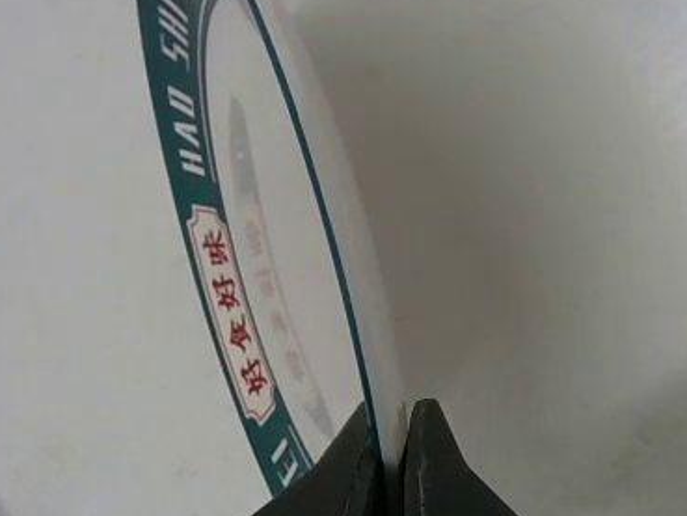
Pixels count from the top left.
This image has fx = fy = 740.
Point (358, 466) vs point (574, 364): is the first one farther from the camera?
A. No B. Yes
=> A
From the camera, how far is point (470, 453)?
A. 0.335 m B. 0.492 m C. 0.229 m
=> C
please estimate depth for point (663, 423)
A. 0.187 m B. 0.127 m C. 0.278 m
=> A
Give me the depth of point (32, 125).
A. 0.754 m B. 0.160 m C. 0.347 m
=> C
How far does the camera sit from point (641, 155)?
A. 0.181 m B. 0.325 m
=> A
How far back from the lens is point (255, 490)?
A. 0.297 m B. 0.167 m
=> A
